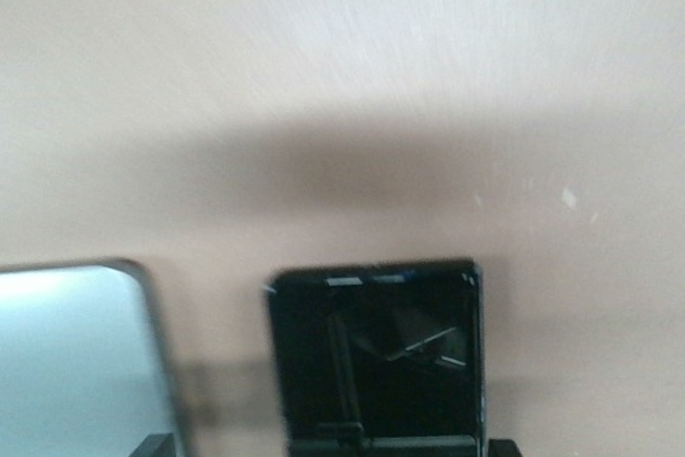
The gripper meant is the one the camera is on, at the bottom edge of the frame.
Which way should I jog the tool to line it up with the phone located at column 376, row 341, left or right? -> Right.
Distance from the jaw tips to the phone located at column 376, row 341 along the approach axis? -> 0.009 m.
